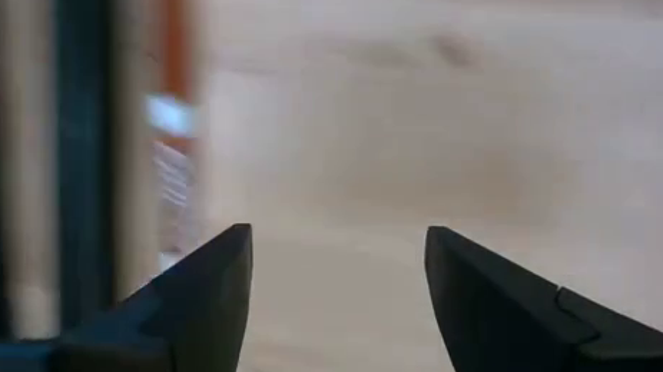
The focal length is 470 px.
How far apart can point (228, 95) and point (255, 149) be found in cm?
2.1

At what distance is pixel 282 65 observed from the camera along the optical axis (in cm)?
15.3

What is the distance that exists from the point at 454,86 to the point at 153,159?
0.109 meters

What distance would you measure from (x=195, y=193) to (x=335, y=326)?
0.073m

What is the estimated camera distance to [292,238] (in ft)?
0.557

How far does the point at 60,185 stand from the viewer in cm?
17.4

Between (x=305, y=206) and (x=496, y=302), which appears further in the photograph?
(x=305, y=206)

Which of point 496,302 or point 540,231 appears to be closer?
point 496,302

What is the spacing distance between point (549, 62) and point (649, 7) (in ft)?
0.095

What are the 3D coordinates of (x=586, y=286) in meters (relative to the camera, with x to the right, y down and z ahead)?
(0.085, 0.034, 0.160)

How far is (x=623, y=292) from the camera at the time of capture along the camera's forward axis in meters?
0.159

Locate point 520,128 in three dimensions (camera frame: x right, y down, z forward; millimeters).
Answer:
(59, -18, 148)

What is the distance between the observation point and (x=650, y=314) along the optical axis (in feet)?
0.523

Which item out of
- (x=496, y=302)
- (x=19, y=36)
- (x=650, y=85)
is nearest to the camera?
(x=496, y=302)

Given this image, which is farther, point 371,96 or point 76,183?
point 76,183

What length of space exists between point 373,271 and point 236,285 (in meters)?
0.088

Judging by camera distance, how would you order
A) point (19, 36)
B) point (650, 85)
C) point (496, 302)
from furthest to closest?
point (19, 36) → point (650, 85) → point (496, 302)

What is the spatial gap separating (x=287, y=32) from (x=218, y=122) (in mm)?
40

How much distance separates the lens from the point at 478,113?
0.488 ft

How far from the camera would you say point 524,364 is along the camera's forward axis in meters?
0.071

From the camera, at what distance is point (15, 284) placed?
0.189 meters

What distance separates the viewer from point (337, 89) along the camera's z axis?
0.500 ft

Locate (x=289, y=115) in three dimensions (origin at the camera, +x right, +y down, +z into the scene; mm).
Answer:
(-14, -24, 157)
